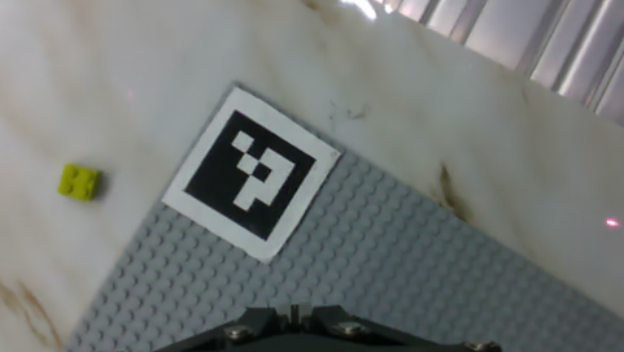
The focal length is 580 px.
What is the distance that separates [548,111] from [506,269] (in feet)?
0.285

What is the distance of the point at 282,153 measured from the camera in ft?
0.998

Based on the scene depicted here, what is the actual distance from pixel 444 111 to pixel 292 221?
0.099m

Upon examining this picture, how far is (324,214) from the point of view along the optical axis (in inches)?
12.14

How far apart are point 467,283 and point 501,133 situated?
81 millimetres

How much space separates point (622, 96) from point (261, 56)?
0.640 ft

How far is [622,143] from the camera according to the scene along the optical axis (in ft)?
1.040

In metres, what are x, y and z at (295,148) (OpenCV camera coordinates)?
(-0.009, -0.014, 0.305)

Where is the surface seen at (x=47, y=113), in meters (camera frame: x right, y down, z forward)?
(-0.135, -0.032, 0.299)

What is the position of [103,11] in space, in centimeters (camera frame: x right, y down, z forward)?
(-10.8, -8.5, 29.9)

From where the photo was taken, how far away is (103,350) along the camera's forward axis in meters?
0.302

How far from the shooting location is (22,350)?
0.301 m

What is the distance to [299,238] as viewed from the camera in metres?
0.306

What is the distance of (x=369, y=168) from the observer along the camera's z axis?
0.307 meters

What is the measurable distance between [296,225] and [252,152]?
4.4 centimetres

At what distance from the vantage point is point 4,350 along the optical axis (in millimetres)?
300

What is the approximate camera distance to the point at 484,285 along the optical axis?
0.312 metres

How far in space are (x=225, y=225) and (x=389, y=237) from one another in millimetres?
86
